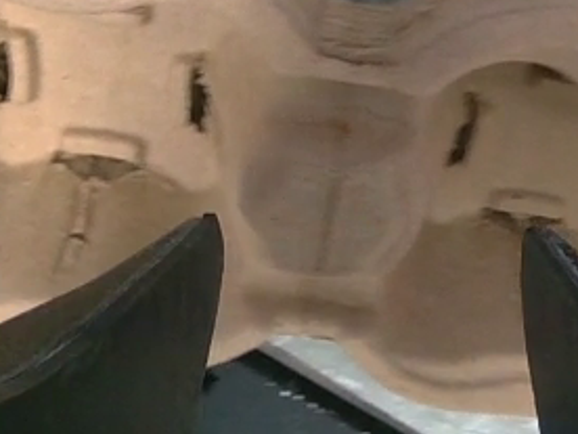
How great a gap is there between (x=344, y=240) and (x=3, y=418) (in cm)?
10.1

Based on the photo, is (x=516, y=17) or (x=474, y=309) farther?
(x=474, y=309)

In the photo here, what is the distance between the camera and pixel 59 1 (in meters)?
0.142

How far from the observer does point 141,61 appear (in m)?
0.194

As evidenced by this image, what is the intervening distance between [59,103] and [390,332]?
3.75 inches

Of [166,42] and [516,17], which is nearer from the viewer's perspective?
[516,17]

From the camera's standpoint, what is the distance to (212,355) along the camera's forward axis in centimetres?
19.3

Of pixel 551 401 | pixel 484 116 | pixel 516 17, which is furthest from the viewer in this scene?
pixel 484 116

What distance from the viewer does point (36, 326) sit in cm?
9.9

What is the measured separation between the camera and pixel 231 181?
0.171 meters

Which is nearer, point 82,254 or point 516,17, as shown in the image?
point 516,17

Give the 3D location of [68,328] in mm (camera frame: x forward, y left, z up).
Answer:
(98, 24, -12)

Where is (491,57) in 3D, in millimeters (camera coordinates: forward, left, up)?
(141, -36, 28)

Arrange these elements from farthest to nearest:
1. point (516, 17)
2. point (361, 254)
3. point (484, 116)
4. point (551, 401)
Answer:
point (484, 116)
point (361, 254)
point (516, 17)
point (551, 401)

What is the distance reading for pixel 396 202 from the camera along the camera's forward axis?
16.3 centimetres

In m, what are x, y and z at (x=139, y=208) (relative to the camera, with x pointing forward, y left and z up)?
(0.207, 0.036, 0.002)

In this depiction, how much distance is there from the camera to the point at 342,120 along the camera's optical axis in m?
0.157

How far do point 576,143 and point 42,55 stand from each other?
0.427ft

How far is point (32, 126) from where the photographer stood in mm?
207

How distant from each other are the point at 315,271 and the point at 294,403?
144 millimetres

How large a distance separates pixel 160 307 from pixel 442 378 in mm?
96

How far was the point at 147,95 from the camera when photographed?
0.200 m

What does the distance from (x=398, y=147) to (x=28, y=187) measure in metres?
0.099
